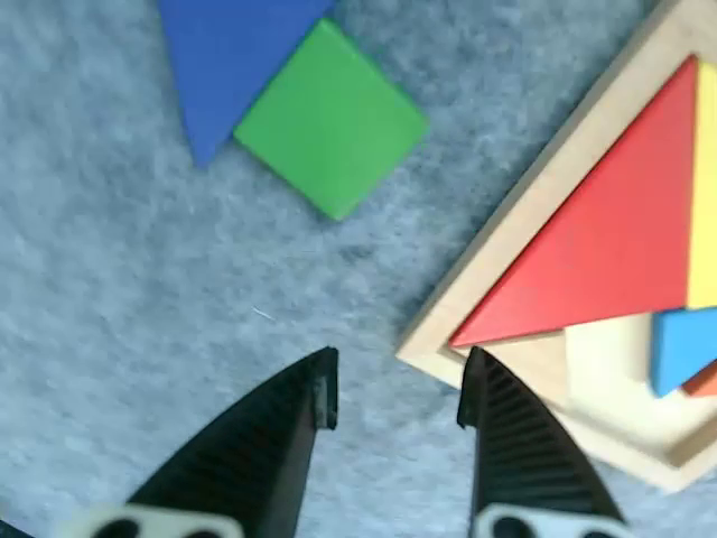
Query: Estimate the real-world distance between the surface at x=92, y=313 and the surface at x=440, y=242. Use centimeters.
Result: About 11.4 centimeters.
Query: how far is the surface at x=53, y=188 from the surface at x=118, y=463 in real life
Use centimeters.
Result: About 11.7 centimeters.
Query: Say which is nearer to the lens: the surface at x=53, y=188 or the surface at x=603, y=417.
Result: The surface at x=53, y=188.
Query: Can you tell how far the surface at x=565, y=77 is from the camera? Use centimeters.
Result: About 12.3 centimeters.
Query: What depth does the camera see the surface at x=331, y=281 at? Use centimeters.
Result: About 15.6 centimeters.
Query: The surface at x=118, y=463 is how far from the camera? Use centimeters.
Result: About 20.2 centimeters.
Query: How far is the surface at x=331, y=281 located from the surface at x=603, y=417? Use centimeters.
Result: About 10.6 centimeters.
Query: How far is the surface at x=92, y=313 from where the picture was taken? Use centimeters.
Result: About 16.5 centimeters.
